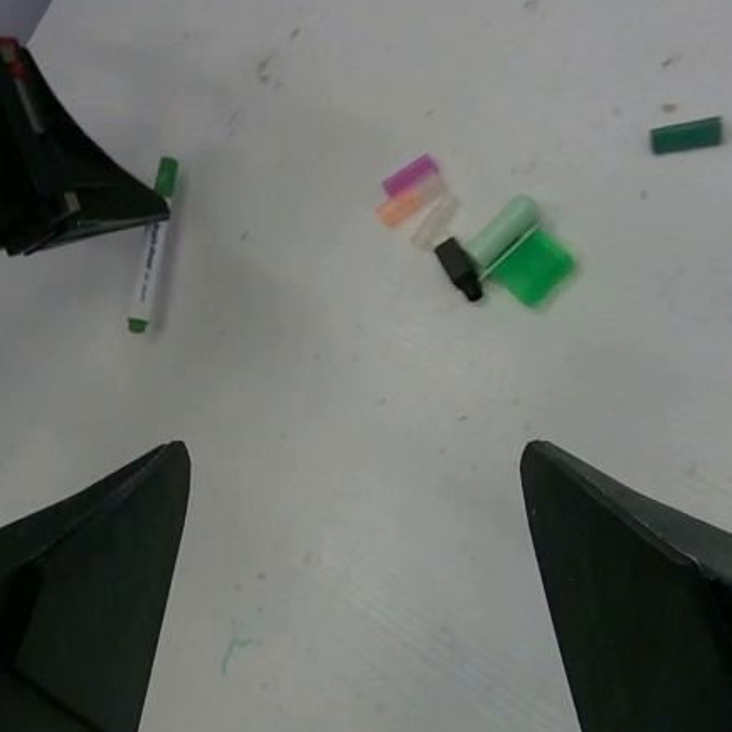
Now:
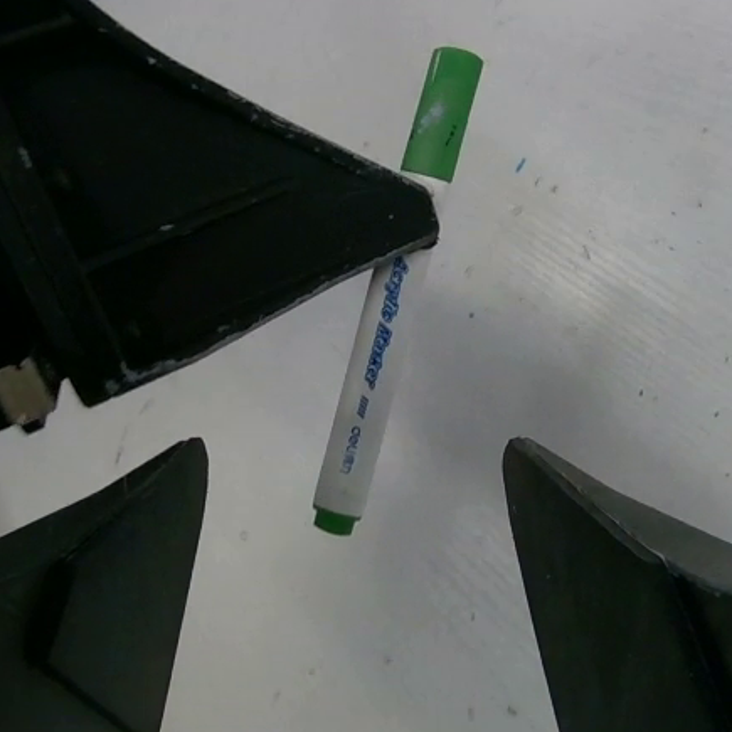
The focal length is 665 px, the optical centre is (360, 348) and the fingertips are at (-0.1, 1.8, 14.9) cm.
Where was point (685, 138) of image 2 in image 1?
[328, 205]
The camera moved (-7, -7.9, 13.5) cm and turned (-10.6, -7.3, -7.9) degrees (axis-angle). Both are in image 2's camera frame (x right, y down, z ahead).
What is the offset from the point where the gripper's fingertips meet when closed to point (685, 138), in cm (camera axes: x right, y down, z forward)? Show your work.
Match in image 1: (328, 205)
Lens distortion: small
With the camera's turn undone = (328, 205) rotated by (10.6, 7.3, 7.9) degrees = (444, 71)
Shift in x = 444 − 685 = -241 px
Pixels from centre = 444 − 360 = 84 px
Depth = (focal length × move right − pixels from centre × move ahead) ÷ shift = (665 × (-7) − 84 × 13.5) ÷ (-241) = (-4655 − 1134) ÷ (-241) = -5789 ÷ (-241) = 24.0 cm
Right of the camera ≈ 11.9 cm
Down from the camera ≈ -7.7 cm
From the fingertips = (right, down, depth) − fingertips = (11.9, -7.7, 24.0) − (-0.1, 1.8, 14.9) = (12.0, -9.5, 9.1) cm
Between the fingers? no
